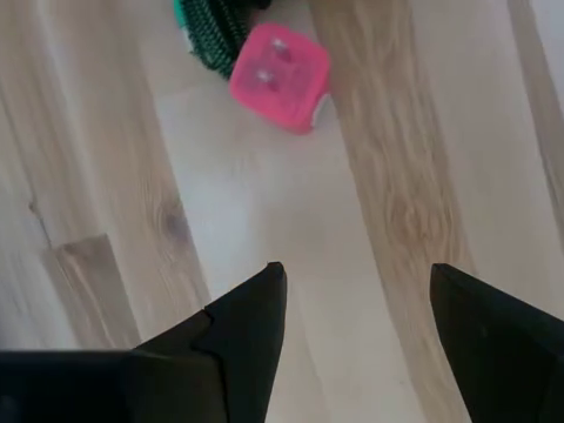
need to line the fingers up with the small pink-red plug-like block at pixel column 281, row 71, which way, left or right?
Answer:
left
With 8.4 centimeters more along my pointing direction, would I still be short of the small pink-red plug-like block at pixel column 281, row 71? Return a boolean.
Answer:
False
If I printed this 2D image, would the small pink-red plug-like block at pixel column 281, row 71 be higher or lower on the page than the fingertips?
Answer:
Higher
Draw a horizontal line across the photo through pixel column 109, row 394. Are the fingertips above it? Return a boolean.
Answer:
True
